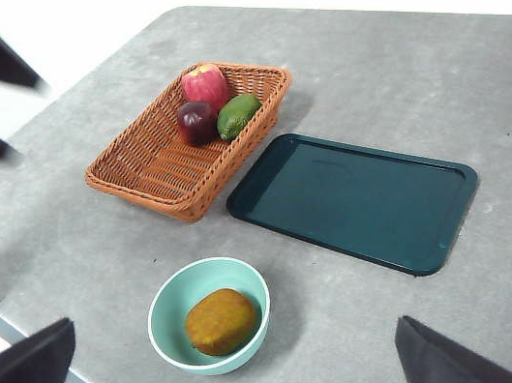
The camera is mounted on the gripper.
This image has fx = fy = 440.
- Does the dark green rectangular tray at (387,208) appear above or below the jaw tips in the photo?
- above
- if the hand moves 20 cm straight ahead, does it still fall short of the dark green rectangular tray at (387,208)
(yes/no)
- yes
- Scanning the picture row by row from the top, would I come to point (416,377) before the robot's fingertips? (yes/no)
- no
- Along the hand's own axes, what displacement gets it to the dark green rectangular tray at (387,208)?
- 17.4 cm right; 9.0 cm down; 37.0 cm forward
